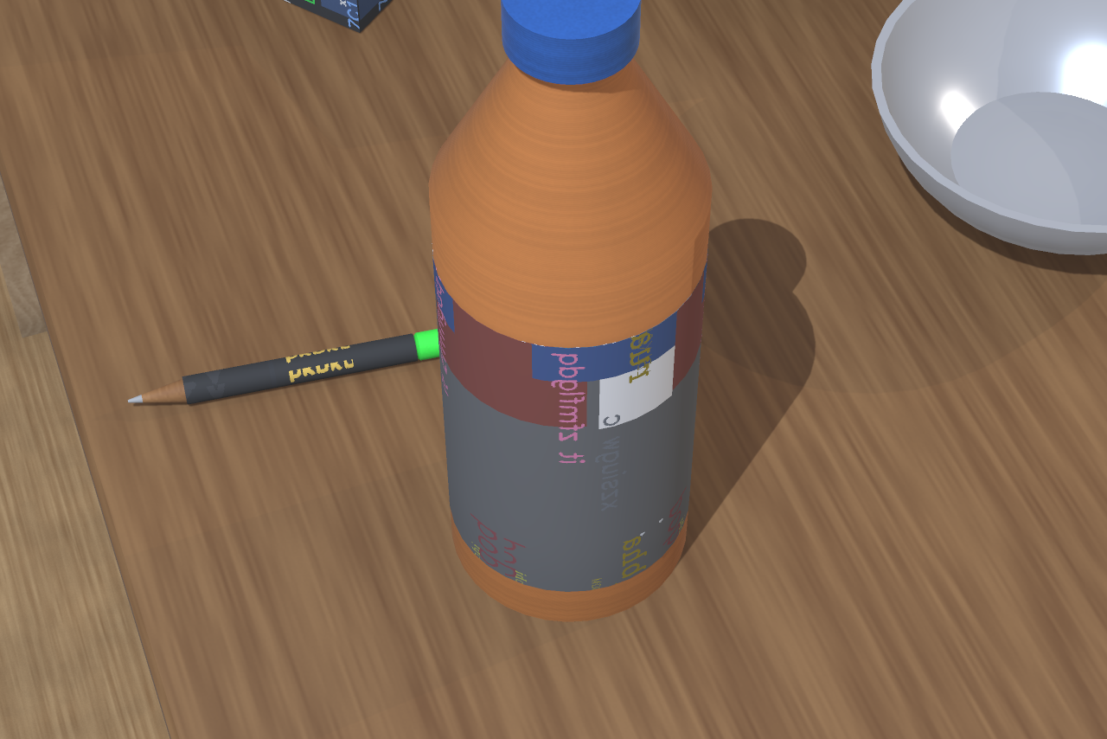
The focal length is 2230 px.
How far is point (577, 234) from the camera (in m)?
0.494
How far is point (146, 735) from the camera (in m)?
1.350
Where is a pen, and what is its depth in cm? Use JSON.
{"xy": [297, 369], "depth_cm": 65.2}
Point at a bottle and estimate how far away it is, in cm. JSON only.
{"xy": [570, 316], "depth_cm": 50.5}
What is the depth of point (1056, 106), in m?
0.724
